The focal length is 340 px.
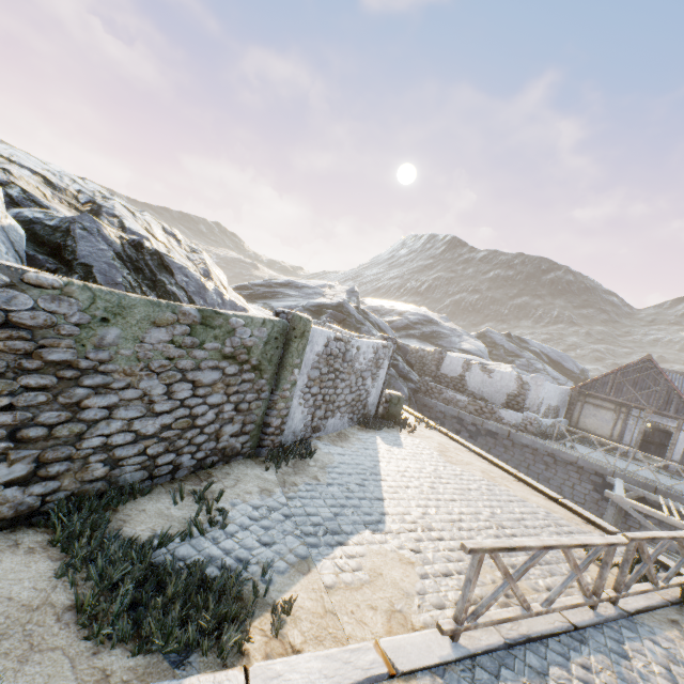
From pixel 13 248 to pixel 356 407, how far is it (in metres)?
9.10

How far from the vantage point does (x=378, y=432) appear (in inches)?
458

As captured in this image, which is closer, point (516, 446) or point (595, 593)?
point (595, 593)

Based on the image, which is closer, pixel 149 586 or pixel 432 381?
pixel 149 586

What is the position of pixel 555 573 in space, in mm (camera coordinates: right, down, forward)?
(3772, 4094, 6051)

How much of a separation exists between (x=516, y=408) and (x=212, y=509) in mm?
18784

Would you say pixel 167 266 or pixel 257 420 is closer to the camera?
pixel 257 420

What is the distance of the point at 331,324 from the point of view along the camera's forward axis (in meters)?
17.8

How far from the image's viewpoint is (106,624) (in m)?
3.10

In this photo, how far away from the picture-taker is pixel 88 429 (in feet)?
14.5

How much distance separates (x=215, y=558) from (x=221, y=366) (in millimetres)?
2926

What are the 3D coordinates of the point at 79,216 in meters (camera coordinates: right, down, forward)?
(-5.43, -2.60, 7.08)

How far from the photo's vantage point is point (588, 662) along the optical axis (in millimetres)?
4305

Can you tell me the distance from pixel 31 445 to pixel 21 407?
1.62ft

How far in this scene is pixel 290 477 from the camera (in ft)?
22.7

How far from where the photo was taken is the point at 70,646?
297 centimetres

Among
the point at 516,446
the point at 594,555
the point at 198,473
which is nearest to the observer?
the point at 594,555

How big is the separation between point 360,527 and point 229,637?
9.43 ft

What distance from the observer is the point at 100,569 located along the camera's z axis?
12.0 feet

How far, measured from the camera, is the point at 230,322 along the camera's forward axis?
234 inches

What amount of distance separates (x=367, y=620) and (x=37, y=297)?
5184 millimetres

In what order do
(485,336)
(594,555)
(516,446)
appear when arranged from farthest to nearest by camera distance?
1. (485,336)
2. (516,446)
3. (594,555)

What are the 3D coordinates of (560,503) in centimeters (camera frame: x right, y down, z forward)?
(599, 444, 938)
